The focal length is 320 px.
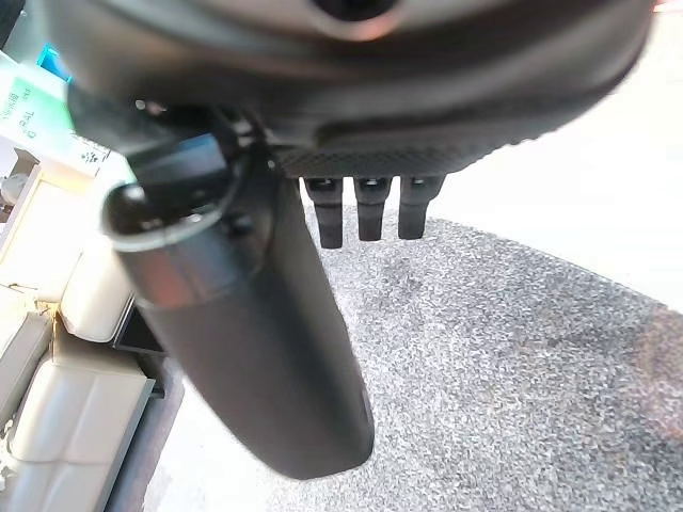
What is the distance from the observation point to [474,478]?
1.160ft

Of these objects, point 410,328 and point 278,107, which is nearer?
point 278,107

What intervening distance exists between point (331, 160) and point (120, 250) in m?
0.041

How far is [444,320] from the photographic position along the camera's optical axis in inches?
17.28

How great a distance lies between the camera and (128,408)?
928 mm

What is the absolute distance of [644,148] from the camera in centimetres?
35.8

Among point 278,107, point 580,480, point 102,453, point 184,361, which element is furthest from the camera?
point 102,453

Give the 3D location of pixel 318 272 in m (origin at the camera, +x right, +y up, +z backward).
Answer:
(-0.005, -0.001, -0.080)

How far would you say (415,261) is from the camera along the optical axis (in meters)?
0.506

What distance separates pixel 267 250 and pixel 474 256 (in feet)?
1.400

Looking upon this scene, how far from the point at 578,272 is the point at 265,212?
398mm

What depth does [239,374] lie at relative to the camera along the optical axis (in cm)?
7.2

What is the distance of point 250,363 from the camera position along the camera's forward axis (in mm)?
71

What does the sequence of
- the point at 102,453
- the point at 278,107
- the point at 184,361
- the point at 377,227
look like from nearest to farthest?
the point at 278,107, the point at 184,361, the point at 377,227, the point at 102,453

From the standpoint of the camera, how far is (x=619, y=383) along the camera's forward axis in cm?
29.7

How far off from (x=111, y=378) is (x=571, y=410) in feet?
3.423

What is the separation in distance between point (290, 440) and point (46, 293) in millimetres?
1466

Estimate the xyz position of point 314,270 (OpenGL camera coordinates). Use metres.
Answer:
(-0.006, -0.001, -0.077)

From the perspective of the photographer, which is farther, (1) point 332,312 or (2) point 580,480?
(2) point 580,480

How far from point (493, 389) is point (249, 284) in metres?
0.386

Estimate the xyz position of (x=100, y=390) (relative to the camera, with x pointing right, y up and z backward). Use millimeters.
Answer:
(-651, -335, -878)

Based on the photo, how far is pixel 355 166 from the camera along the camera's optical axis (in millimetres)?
66
